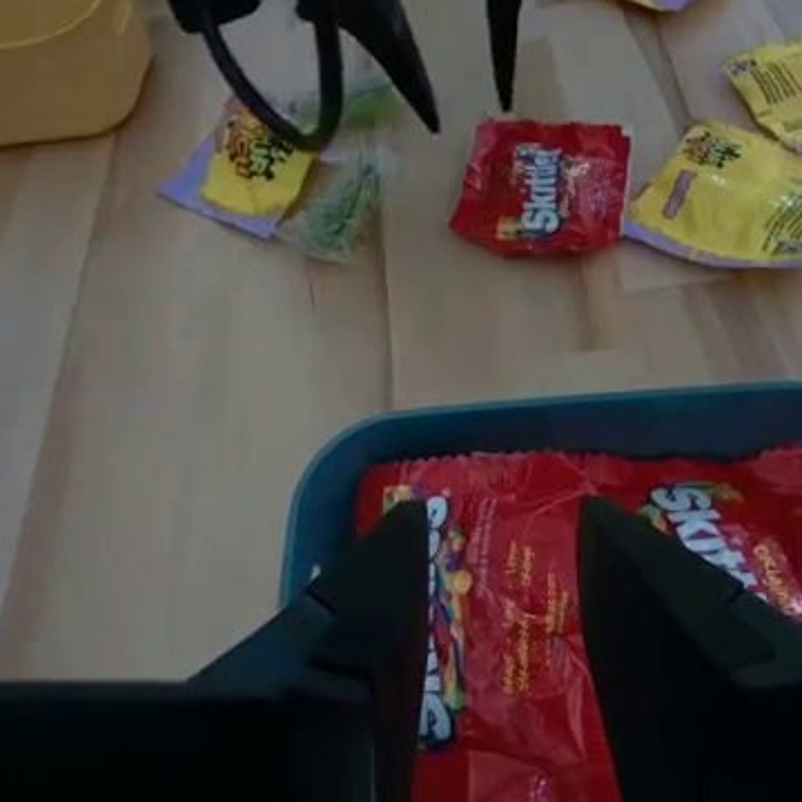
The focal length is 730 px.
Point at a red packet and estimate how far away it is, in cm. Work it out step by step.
Location: (546, 174)
Endpoints: (463, 186), (623, 192)
Span in the image = sqrt((623 - 463)**2 + (192 - 186)**2) = 160 px
True span ~ 6.7 cm
Depth = focal length * true span / span in the image = 730 * 6.7 / 160 = 30.6 cm
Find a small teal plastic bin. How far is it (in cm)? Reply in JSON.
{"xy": [714, 422], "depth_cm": 19.4}
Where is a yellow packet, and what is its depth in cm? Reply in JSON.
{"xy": [745, 203], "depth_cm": 28.4}
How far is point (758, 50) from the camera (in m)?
0.336
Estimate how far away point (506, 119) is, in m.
0.346
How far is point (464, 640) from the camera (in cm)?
16.9
